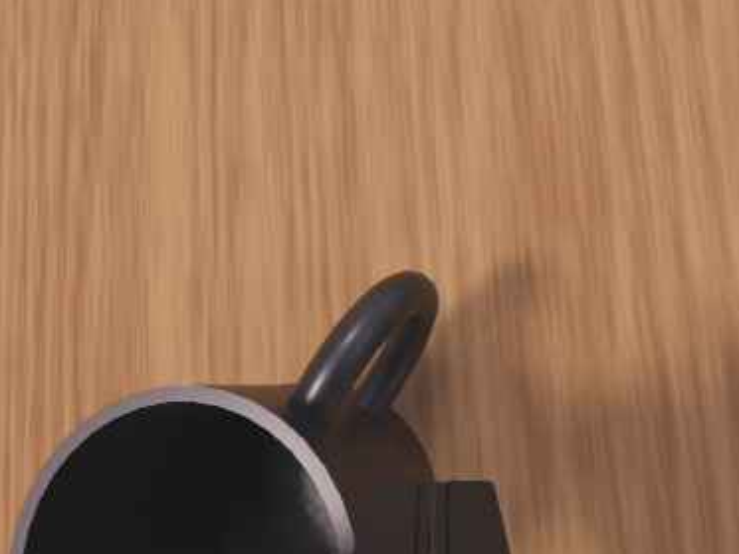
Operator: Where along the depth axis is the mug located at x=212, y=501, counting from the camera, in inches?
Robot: 7.9
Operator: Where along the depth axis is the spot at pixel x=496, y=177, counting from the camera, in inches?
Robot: 7.7
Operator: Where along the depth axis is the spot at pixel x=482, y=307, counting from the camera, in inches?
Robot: 7.5
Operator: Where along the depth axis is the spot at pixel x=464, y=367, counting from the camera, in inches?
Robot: 7.5
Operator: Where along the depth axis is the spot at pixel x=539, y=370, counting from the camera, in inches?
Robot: 7.3
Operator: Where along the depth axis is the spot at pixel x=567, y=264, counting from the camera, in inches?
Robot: 7.4
